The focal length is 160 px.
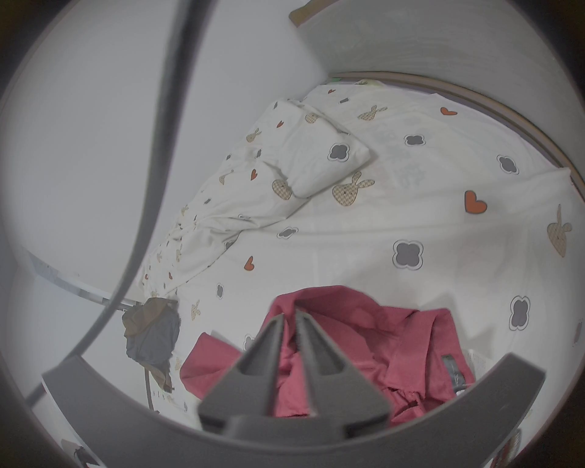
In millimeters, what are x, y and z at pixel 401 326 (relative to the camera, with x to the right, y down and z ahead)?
(130, 109, 148)

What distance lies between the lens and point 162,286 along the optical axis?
0.803 meters

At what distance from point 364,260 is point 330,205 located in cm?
13.3

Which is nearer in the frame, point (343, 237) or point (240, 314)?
point (343, 237)

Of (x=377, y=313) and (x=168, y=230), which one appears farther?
(x=168, y=230)

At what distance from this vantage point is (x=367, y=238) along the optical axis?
24.2 centimetres

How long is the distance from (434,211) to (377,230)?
0.317ft

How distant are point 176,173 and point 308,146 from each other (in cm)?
81.6

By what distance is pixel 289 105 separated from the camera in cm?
46.7

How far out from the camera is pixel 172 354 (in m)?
0.477

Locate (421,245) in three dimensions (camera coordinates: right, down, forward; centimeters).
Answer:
(18.4, 1.6, 18.5)

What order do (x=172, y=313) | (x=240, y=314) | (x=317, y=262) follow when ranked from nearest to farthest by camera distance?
(x=317, y=262) → (x=240, y=314) → (x=172, y=313)

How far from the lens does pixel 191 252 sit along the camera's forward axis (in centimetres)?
53.8

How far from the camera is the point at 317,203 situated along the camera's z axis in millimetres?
335

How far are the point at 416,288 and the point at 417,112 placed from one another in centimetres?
40.4

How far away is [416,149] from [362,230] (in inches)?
8.05

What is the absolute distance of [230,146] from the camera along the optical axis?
0.751 meters

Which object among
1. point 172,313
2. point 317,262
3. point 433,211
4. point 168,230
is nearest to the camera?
point 433,211

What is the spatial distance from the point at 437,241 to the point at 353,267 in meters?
0.132

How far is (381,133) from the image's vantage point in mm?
303

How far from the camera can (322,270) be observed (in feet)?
0.882

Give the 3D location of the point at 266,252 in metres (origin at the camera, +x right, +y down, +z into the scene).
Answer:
(-0.060, 0.043, 0.369)

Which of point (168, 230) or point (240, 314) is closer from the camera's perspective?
point (240, 314)
